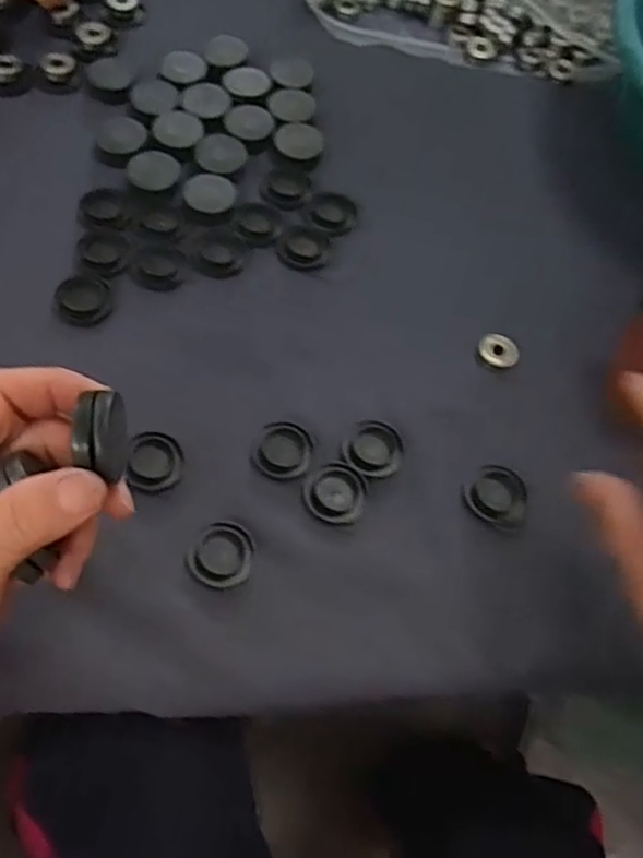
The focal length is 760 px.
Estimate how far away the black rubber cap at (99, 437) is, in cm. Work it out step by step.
Edges: (109, 389), (109, 485)
True size ≈ 3.3 cm
Apparent size = 485 - 389 = 96 px
Depth = focal length · true size / apparent size = 760 · 3.3 / 96 = 26.1 cm
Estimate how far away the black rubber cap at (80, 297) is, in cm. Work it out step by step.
Edges: (54, 300), (113, 300)
True size ≈ 3.4 cm
Apparent size = 113 - 54 = 59 px
Depth = focal length · true size / apparent size = 760 · 3.4 / 59 = 43.8 cm
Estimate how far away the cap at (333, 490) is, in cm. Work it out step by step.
Edges: (302, 494), (365, 494)
True size ≈ 3.3 cm
Apparent size = 365 - 302 = 63 px
Depth = focal length · true size / apparent size = 760 · 3.3 / 63 = 39.8 cm
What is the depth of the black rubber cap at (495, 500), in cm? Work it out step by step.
Edges: (462, 496), (527, 496)
True size ≈ 3.4 cm
Apparent size = 527 - 462 = 65 px
Depth = focal length · true size / apparent size = 760 · 3.4 / 65 = 39.8 cm
